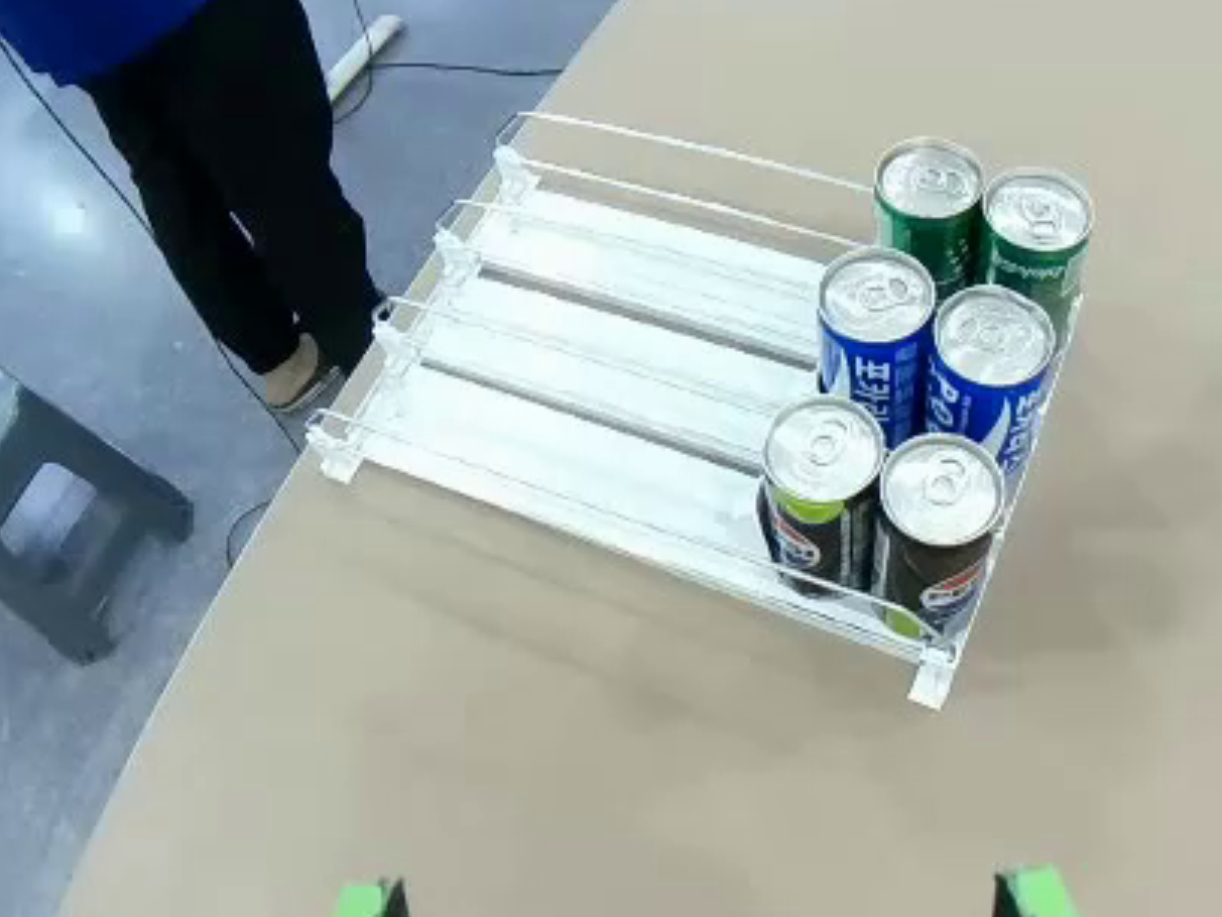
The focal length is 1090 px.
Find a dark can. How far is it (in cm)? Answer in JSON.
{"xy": [939, 509], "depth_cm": 43.1}
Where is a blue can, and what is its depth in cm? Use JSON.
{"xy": [872, 298], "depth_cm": 45.7}
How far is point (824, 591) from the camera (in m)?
0.538
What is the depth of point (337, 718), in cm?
55.8
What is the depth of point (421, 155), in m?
1.946
